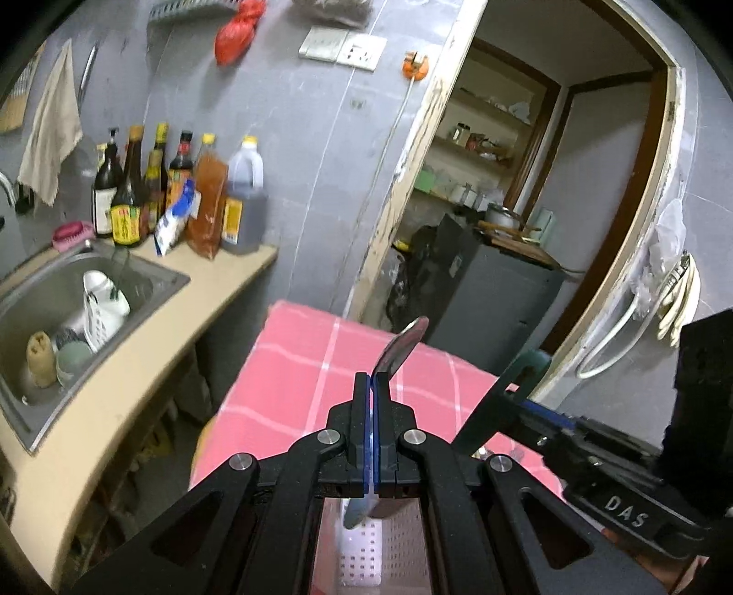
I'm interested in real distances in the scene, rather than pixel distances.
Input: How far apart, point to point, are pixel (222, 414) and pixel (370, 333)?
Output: Around 26.6 centimetres.
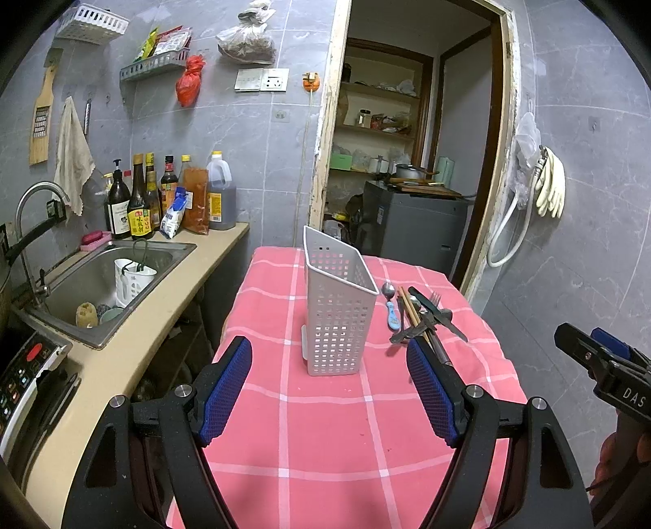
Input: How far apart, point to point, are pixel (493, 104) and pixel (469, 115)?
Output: Around 51.7 centimetres.
